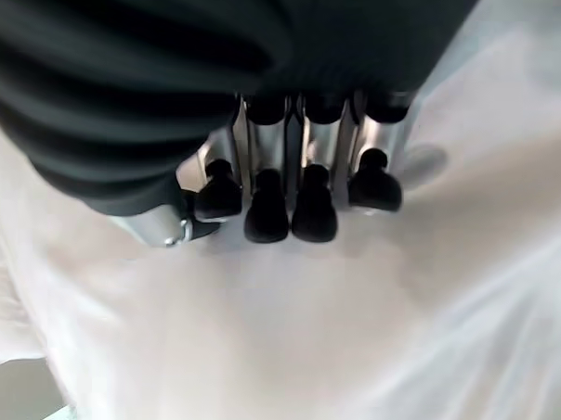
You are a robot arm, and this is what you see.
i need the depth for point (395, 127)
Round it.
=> 4 inches
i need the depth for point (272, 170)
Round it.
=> 4 inches
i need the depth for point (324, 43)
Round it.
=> 3 inches
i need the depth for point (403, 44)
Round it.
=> 3 inches
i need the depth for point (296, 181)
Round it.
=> 5 inches
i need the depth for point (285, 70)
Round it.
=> 3 inches
